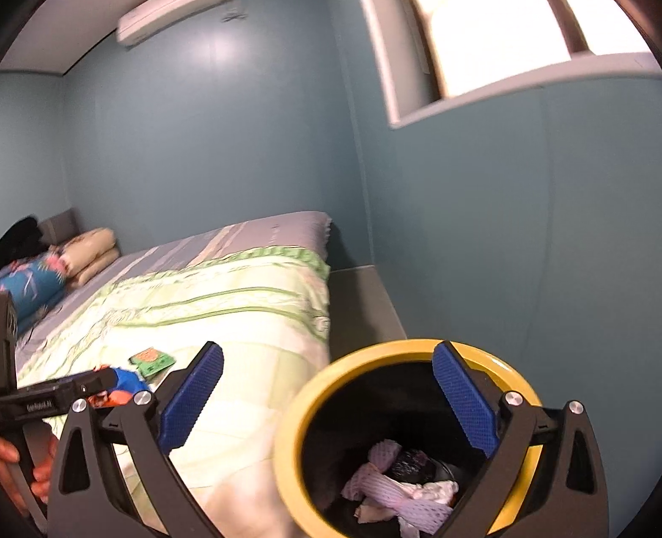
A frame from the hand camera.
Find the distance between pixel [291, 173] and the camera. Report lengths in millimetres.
Around 1582mm.

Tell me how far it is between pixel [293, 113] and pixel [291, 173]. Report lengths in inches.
Around 16.0in.

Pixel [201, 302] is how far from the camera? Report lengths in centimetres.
Around 56.3cm.

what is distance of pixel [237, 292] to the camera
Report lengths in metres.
Around 0.565m.

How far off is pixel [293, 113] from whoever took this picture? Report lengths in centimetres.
Around 142.5cm.

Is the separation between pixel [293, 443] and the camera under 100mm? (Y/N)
N.

